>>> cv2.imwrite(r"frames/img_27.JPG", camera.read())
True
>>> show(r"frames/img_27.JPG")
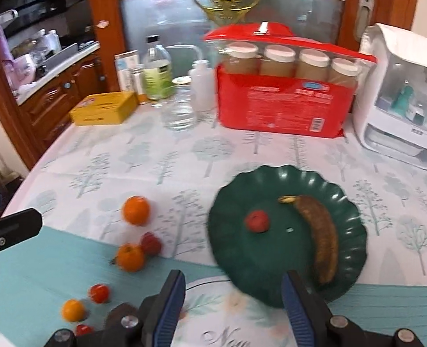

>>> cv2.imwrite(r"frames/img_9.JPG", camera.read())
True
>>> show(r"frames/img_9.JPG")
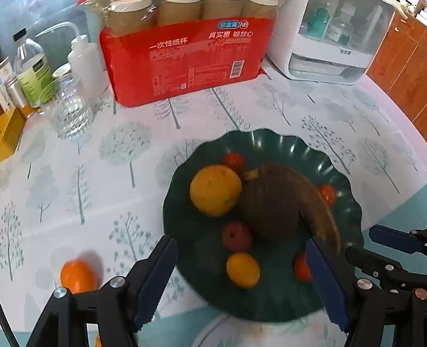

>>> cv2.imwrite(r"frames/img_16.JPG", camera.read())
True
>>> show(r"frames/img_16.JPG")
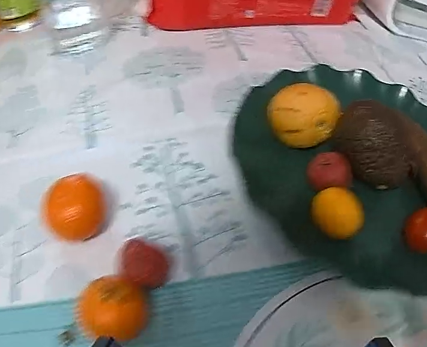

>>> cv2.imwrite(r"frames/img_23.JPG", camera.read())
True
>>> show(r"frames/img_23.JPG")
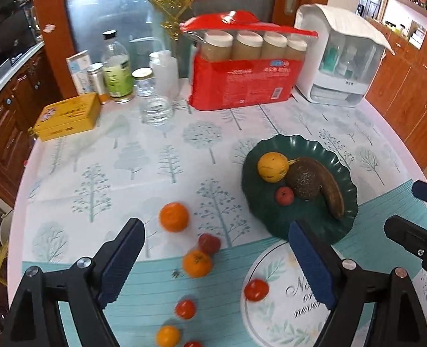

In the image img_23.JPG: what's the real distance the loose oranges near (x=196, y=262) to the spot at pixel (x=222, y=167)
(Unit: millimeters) 190 millimetres
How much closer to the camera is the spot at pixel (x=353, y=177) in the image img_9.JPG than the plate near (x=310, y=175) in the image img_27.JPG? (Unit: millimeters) 95 millimetres
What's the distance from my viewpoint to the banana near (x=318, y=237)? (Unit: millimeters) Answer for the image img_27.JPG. 290 millimetres
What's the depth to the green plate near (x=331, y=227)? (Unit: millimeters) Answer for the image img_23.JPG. 312 millimetres
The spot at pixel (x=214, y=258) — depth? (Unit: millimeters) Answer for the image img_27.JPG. 286 millimetres
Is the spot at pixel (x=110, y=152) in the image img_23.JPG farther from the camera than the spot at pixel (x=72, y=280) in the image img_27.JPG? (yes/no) yes
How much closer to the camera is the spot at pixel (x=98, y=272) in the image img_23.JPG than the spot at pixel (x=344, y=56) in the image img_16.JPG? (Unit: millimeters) 361 millimetres
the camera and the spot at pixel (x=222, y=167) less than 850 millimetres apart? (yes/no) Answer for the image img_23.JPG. yes
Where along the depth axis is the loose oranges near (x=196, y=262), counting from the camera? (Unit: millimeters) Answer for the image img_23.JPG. 256 millimetres
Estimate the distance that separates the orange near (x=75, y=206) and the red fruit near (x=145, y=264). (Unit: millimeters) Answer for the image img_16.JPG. 63 millimetres
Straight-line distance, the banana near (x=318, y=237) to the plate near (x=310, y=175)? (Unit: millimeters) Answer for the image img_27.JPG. 129 millimetres
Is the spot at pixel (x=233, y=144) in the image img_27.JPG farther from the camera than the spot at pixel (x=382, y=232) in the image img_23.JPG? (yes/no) yes
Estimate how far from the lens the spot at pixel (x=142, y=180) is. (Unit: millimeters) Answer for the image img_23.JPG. 363 millimetres
